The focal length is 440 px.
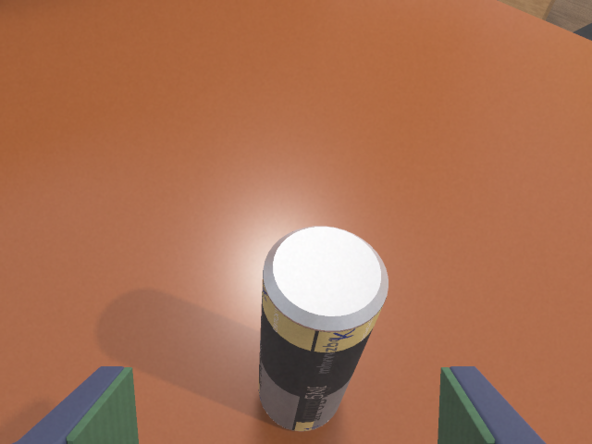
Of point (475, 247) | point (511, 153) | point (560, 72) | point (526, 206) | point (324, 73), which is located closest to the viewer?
point (475, 247)

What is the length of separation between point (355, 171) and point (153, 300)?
22.3 cm

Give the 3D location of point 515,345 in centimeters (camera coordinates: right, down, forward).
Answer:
(15.8, 8.9, 31.3)

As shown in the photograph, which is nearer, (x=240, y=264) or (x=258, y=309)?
(x=258, y=309)

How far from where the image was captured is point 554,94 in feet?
1.819

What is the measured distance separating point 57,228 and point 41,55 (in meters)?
0.288

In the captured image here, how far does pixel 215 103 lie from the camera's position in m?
0.484

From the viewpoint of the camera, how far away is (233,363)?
288 mm

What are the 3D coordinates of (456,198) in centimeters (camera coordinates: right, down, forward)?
(15.2, -2.2, 41.1)

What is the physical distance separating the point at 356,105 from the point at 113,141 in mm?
266

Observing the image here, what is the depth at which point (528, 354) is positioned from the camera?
1.015 feet

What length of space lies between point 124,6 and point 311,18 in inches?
10.61

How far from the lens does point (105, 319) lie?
0.989 feet

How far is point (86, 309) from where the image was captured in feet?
1.002

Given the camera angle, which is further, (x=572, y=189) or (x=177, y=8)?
(x=177, y=8)

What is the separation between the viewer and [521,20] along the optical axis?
0.703m

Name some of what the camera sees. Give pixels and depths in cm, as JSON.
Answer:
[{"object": "can", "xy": [315, 322], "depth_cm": 16.6}]

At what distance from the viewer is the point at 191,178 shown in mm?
401
